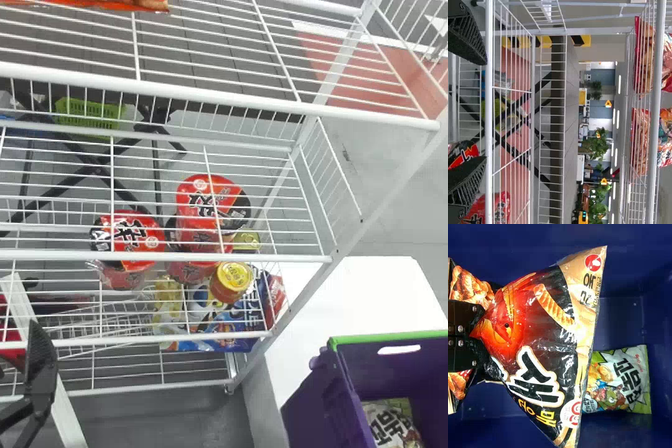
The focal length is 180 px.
### Distance of pixel (611,333) from the lens? In cm, please. Round it.
32 cm

### Depth reading at pixel (622,333)? In cm, please. Round it.
32 cm

### How far into the scene is pixel (643,341), counting from the camera? In cm, please. Round it.
32 cm

### Please report the distance between the lens and pixel (634,350). In cm, please. Round it.
31 cm

